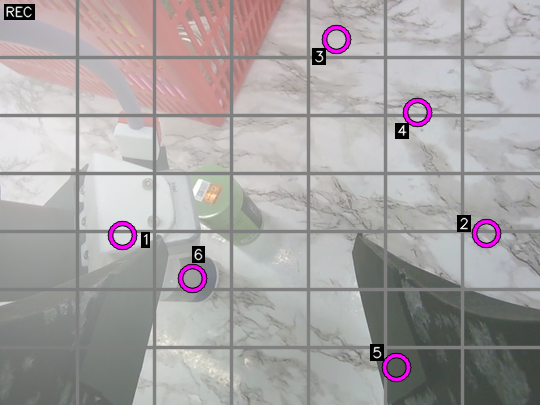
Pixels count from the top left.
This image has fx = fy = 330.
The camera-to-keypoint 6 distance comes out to 30.5 centimetres.
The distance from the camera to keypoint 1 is 14.7 centimetres.
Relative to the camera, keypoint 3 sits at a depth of 43.4 centimetres.
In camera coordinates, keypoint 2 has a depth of 32.2 centimetres.
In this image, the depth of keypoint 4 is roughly 37.7 centimetres.
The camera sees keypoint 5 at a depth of 10.1 centimetres.
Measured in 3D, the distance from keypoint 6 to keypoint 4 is 30.4 centimetres.
